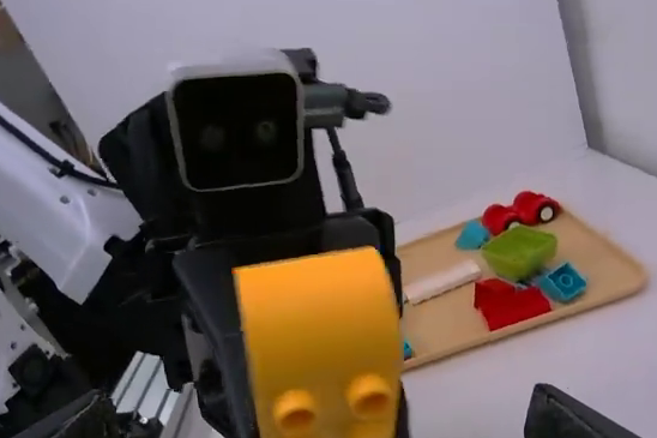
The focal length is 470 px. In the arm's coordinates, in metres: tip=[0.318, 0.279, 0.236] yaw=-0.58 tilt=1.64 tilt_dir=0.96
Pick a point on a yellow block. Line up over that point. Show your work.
Yellow block: pixel (319, 313)
Going straight down, the gripper lands at: (322, 413)
Error right in the image ≈ 0.007 m
Error up in the image ≈ 0.006 m
Image right, in the arm's axes = (cos(yaw), sin(yaw)) = (cos(-0.58), sin(-0.58)) = (0.836, -0.548)
Image up, in the arm's axes = (-sin(yaw), cos(yaw)) = (0.548, 0.836)
Move = error right × image right + error up × image up = 0.007 × (0.836, -0.548) + 0.006 × (0.548, 0.836) = (0.009, 0.001) m
Target = tip + move = (0.318, 0.279) + (0.009, 0.001) = (0.327, 0.280) m
Length of the move = √(0.009² + 0.001²) = 0.009 m
Already lined up (within 0.02 m)? 0.009 < 0.02, so yes
